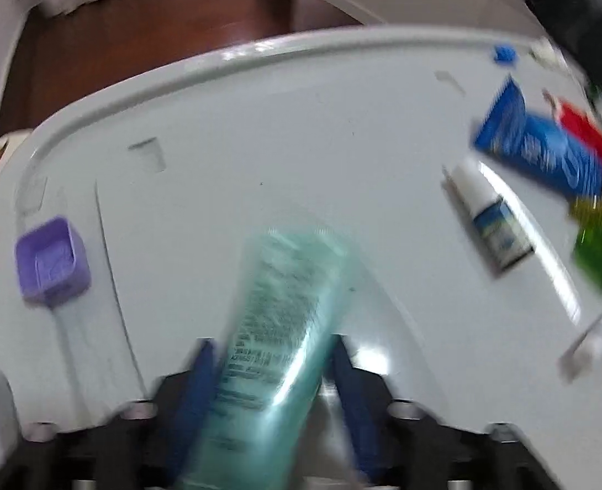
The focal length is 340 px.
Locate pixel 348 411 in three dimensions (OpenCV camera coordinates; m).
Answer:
(0.013, 0.044, 0.083)

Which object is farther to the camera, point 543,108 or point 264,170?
point 543,108

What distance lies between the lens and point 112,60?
829 mm

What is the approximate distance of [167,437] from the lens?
0.065m

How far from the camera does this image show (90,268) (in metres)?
0.139

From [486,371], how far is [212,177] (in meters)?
0.168

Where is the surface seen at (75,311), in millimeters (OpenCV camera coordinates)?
(-103, 29, 128)

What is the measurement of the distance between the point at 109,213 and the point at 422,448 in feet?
0.547

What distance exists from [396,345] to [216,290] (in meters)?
0.082

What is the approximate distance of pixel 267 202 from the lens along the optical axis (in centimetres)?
16.6

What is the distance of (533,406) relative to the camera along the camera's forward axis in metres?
0.131

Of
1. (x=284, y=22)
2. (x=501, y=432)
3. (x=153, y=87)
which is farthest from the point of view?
(x=284, y=22)

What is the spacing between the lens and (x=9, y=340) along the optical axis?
0.360ft

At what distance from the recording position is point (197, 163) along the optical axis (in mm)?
173

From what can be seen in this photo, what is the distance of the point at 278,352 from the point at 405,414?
0.147 ft

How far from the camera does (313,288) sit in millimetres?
114

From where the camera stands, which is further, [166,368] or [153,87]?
[153,87]

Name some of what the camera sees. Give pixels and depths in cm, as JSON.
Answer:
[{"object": "teal green tube", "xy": [272, 349], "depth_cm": 10.4}, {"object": "white table", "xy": [272, 127], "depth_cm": 19.0}, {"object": "purple cap", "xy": [51, 260], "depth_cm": 12.0}]
